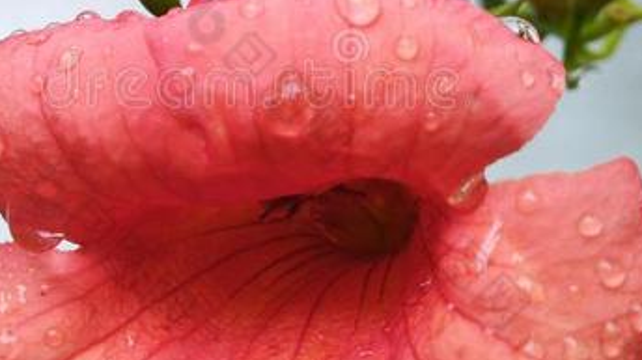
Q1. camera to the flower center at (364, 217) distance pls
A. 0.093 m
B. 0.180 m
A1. B

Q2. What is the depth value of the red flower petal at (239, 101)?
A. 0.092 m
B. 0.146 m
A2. B

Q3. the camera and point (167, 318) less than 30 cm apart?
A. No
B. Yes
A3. B

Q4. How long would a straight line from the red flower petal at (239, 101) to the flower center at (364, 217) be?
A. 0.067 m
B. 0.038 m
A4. B

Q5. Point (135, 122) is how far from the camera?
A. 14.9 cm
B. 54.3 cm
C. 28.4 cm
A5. A

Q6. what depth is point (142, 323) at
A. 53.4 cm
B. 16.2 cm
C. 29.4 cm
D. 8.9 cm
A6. B

